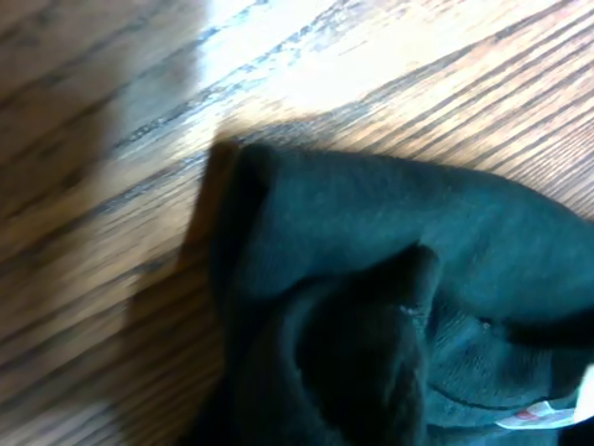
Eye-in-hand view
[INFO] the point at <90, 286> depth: 6.5 centimetres.
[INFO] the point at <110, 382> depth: 7.8 centimetres.
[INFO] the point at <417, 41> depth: 7.6 centimetres.
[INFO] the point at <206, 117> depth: 6.2 centimetres.
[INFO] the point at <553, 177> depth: 12.5 centimetres.
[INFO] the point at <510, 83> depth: 9.5 centimetres.
